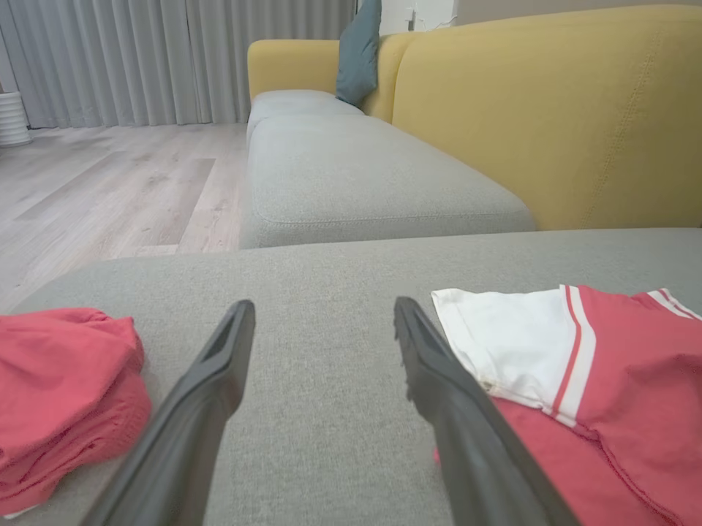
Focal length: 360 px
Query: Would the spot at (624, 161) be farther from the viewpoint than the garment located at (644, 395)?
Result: yes
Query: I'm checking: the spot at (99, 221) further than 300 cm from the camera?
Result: no
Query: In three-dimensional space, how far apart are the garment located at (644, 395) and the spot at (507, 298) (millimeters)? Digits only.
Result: 134
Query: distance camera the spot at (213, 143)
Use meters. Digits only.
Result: 2.661
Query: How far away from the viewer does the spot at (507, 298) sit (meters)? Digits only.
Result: 0.337
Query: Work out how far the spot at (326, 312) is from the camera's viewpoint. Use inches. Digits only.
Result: 12.4
